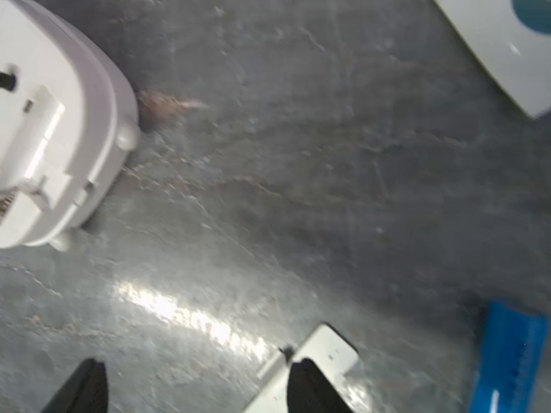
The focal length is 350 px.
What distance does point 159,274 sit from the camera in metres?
0.16

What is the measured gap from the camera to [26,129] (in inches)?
4.65

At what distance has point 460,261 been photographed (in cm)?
14.0

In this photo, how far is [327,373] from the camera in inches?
5.96

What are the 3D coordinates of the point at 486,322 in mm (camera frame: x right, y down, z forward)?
(65, 34, 136)

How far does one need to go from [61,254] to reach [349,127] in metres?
0.15

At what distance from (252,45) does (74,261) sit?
131 mm

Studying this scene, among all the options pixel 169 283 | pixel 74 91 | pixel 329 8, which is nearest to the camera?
pixel 74 91

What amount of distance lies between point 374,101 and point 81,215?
0.13m

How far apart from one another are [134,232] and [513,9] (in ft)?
0.52

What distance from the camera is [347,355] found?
0.15m

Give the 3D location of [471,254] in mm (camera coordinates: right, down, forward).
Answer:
(63, 14, 139)

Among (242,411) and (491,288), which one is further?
(242,411)

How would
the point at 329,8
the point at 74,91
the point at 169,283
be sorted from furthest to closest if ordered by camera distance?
1. the point at 169,283
2. the point at 329,8
3. the point at 74,91

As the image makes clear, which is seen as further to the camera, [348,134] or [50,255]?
[50,255]

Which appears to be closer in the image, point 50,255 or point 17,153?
point 17,153

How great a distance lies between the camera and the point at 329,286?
0.15 metres

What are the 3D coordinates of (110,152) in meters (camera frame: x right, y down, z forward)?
(-0.068, -0.021, 0.133)

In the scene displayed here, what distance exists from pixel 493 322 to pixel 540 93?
0.220 feet

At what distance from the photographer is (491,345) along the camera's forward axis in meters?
0.13

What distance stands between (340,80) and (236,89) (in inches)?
1.57

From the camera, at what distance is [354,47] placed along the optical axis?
0.447 feet

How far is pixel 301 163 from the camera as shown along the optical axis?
144 mm
